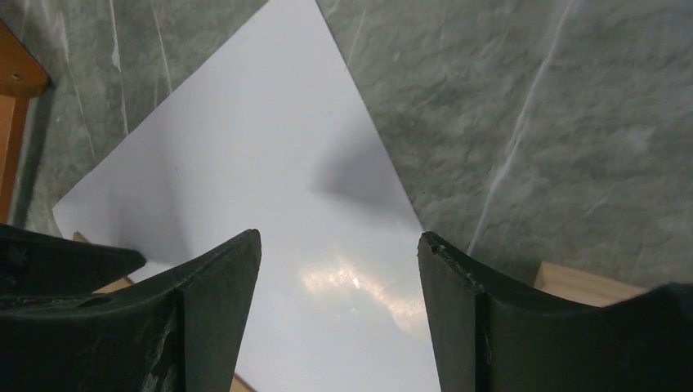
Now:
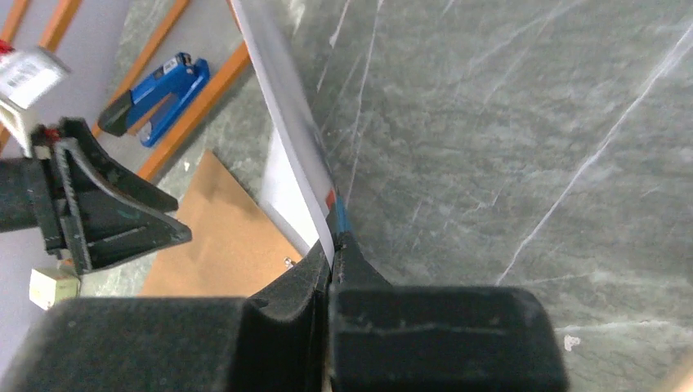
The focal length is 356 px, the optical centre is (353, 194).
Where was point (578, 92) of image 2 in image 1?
[456, 68]
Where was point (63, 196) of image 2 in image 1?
out of view
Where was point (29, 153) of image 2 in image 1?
out of view
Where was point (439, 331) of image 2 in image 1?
on the gripper
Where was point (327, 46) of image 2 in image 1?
[112, 69]
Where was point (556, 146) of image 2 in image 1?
[448, 160]
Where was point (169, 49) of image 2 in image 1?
out of view
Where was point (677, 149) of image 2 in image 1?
[618, 133]
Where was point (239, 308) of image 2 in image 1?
on the gripper
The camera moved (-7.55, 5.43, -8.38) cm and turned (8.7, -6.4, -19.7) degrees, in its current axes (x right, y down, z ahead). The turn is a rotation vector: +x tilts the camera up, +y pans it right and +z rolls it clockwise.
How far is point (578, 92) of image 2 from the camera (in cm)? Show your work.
Match in image 1: (456, 68)
Lens distortion: small
With the camera's turn undone = (456, 68) rotated by (-8.7, 6.4, 19.7) degrees = (524, 170)
Shift in y = 170 - 92 = 78 px
Pixels from centre = 170 - 194 = -24 px
Depth = (focal length * move down - pixels from centre * move ahead) / shift = (356 * 5.43 - (-24) * (-8.38)) / 78 = (1933.08 - 201.12) / 78 = 1731.96 / 78 = 22.2 cm
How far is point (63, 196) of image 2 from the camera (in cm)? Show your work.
Match in image 1: out of view, so can't triangulate
Depth by eye ~ 25.4 cm
